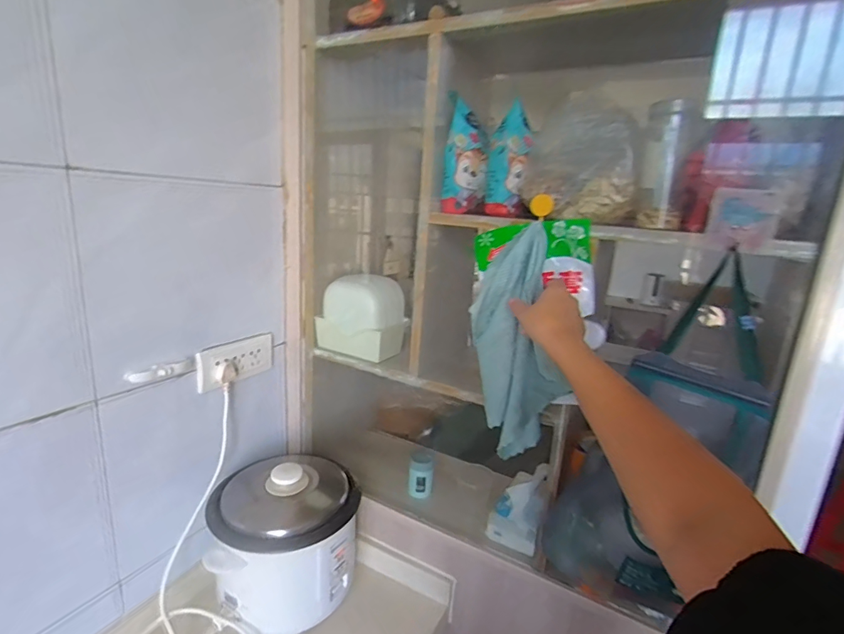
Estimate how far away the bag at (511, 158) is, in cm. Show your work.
Edge pixels: (517, 99), (501, 216)
True size: about 16.9 cm
Apparent size = sqrt((517 - 501)^2 + (216 - 99)^2) = 118 px
Focal length: about 440 px
Distance from the camera = focal length * true size / apparent size = 440 * 16.9 / 118 = 63.0 cm
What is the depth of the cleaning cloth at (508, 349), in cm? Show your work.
Edge pixels: (503, 247), (535, 445)
True size: about 28.0 cm
Apparent size = sqrt((535 - 503)^2 + (445 - 247)^2) = 201 px
Distance from the camera = focal length * true size / apparent size = 440 * 28.0 / 201 = 61.3 cm
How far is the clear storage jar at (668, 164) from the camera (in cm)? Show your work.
Edge pixels: (671, 99), (660, 229)
True size: about 16.1 cm
Apparent size = sqrt((671 - 660)^2 + (229 - 99)^2) = 130 px
Distance from the camera = focal length * true size / apparent size = 440 * 16.1 / 130 = 54.5 cm
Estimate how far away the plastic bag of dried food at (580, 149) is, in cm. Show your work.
Edge pixels: (593, 91), (593, 223)
True size: about 18.3 cm
Apparent size = 223 - 91 = 132 px
Distance from the camera = focal length * true size / apparent size = 440 * 18.3 / 132 = 61.0 cm
